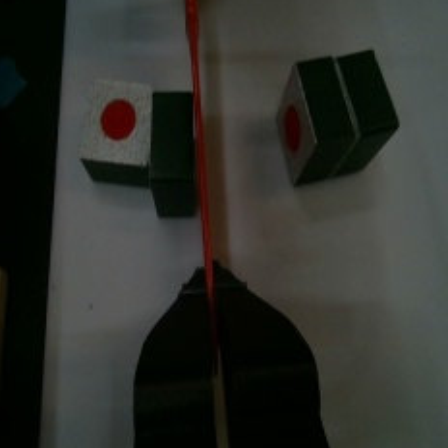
A gripper closing on the dark green block @ (172, 168) needs an opening of about 18 millimetres.
